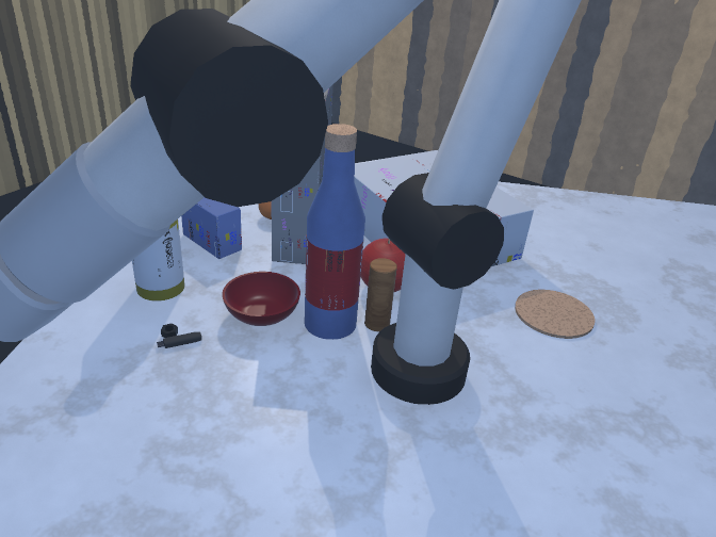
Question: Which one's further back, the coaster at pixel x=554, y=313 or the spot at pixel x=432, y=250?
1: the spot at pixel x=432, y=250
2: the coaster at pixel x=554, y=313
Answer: 2

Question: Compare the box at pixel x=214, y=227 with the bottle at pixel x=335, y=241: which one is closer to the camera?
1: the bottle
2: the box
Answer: 1

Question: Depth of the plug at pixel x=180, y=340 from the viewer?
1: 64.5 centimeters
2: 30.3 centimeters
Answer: 1

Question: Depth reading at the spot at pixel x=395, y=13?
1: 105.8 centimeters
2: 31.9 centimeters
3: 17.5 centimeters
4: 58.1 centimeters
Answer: 2

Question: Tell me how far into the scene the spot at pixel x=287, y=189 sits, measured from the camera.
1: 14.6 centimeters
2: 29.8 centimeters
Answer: 2

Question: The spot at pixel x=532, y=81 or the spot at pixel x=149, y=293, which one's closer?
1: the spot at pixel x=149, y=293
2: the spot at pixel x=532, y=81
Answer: 2

